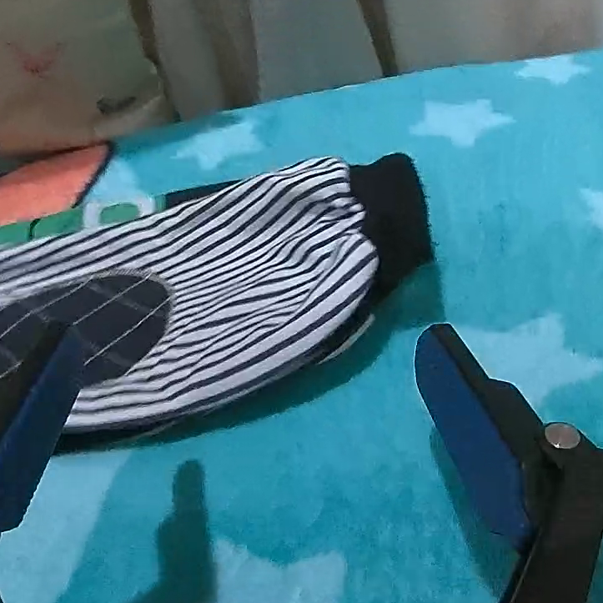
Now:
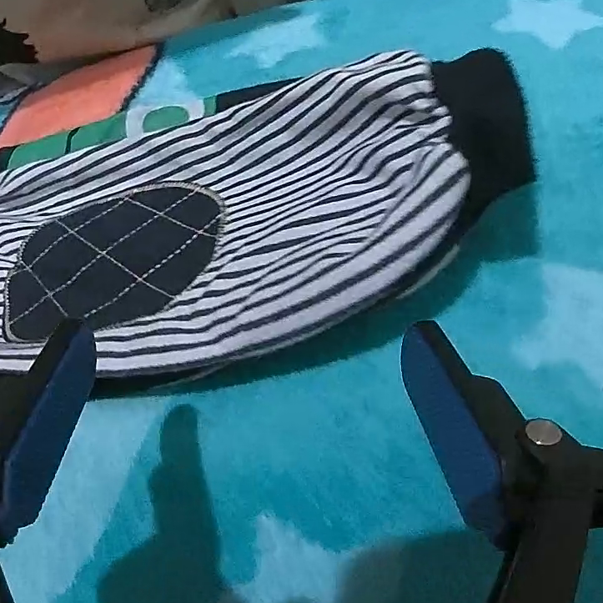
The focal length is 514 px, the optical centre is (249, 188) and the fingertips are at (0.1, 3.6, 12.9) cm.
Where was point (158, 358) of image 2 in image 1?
[122, 413]
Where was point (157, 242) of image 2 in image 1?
[114, 320]
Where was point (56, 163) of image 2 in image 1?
[19, 249]
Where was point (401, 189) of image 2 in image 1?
[322, 273]
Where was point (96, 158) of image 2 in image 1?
[57, 246]
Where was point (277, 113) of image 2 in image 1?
[219, 211]
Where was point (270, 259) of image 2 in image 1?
[215, 332]
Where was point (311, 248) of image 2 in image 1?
[248, 321]
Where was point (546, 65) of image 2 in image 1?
[455, 162]
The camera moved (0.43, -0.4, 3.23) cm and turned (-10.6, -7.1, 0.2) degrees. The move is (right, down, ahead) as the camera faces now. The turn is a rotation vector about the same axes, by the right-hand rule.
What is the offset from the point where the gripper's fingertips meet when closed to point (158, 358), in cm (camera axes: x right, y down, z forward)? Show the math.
Match in image 1: (122, 413)
Lens distortion: too large to triangulate
Depth by eye ≈ 14.6 cm
Right of the camera ≈ -2.7 cm
Down from the camera ≈ 5.1 cm
Offset = (right, down, depth) - fingertips = (-2.7, 5.1, 14.6) - (0.1, 3.6, 12.9) = (-2.8, 1.5, 1.7) cm
Would the fingertips close on that exact spot? no
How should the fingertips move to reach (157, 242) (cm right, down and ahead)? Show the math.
Match in image 1: (114, 320)
Lens distortion: too large to triangulate
Depth by eye ≈ 19.9 cm
Right of the camera = (x - centre x) × depth / focal length = (157 - 249) × 19.9 / 514 = -3.6 cm
Down from the camera = (y - centre y) × depth / focal length = (242 - 188) × 19.9 / 514 = 2.1 cm
Offset = (right, down, depth) - fingertips = (-3.6, 2.1, 19.9) - (0.1, 3.6, 12.9) = (-3.7, -1.5, 7.0) cm
Would the fingertips close on that exact spot? no
